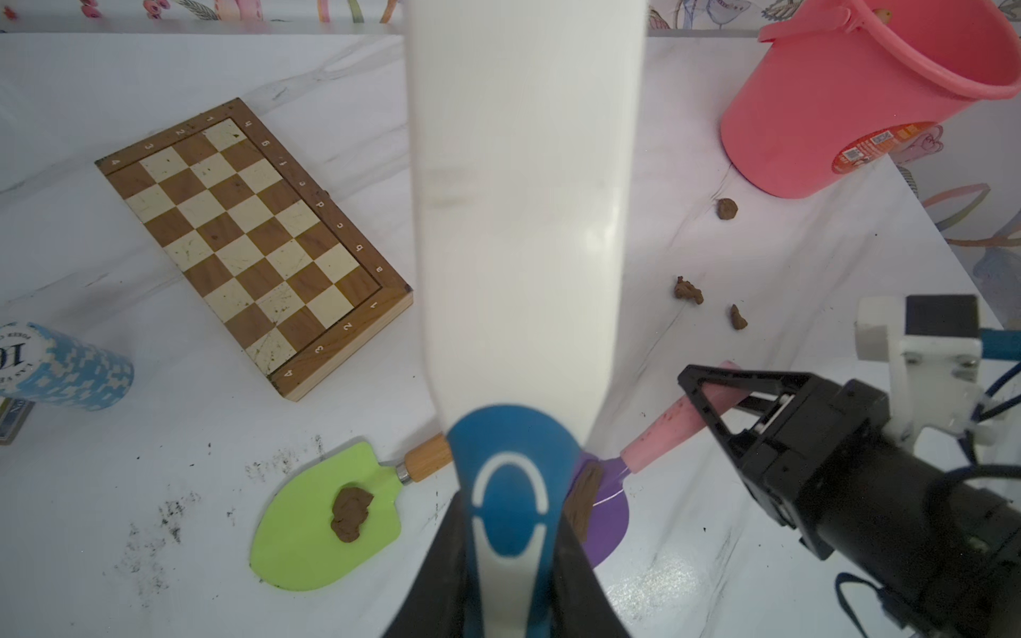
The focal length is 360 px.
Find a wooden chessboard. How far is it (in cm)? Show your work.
Location: (292, 277)
Edge pixels: (166, 129), (353, 351)
Span in pixels = sqrt((353 - 166)^2 + (351 - 129)^2) = 290 px
True span ≈ 24.1 cm
Depth = focal length * true span / span in pixels = 360 * 24.1 / 290 = 29.9 cm
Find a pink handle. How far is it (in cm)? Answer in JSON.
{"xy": [678, 424], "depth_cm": 24.4}
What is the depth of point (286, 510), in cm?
25.3
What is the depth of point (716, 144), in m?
0.48
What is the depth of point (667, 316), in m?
0.38
